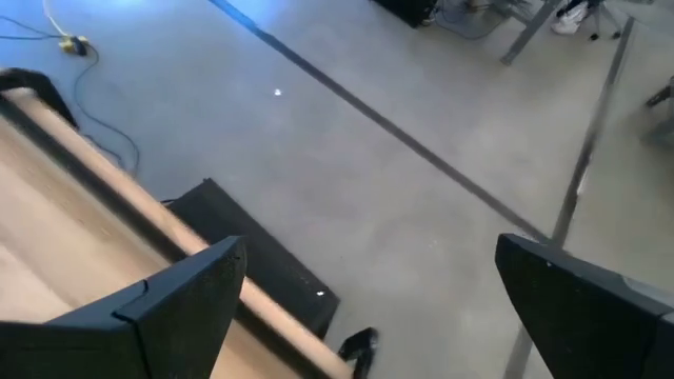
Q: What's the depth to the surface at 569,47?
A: Around 322.2 centimetres.
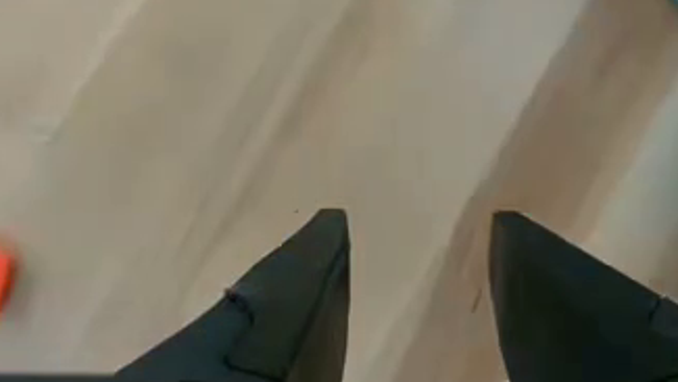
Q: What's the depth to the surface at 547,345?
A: Around 8.2 centimetres.
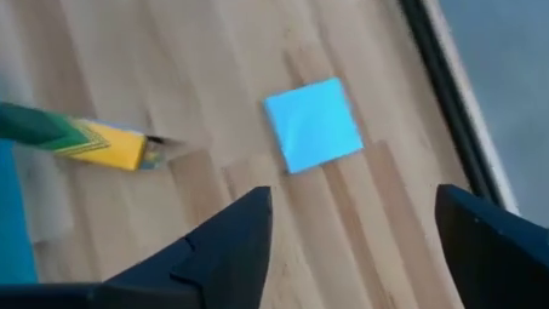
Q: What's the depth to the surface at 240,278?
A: Around 8.0 centimetres.
